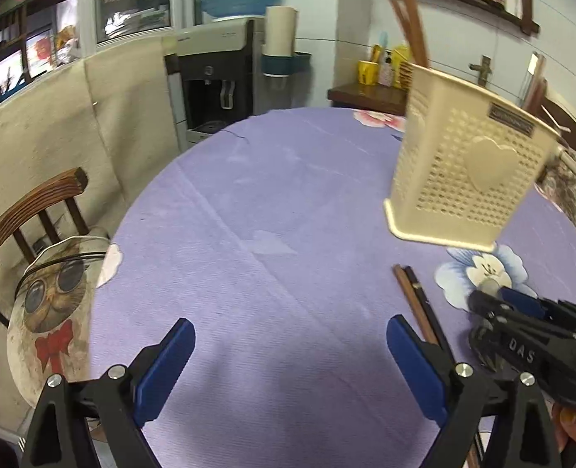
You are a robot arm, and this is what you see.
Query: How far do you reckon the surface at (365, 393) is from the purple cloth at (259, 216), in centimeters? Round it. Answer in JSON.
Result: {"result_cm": 18}
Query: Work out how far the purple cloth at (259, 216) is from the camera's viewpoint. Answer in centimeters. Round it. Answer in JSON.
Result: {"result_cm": 25}
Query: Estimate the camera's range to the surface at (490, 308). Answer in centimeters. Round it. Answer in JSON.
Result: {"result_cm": 13}
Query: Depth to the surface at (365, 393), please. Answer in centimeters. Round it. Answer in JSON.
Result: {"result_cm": 13}
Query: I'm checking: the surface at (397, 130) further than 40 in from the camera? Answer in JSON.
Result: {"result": false}
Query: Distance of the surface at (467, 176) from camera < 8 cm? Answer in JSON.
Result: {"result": false}
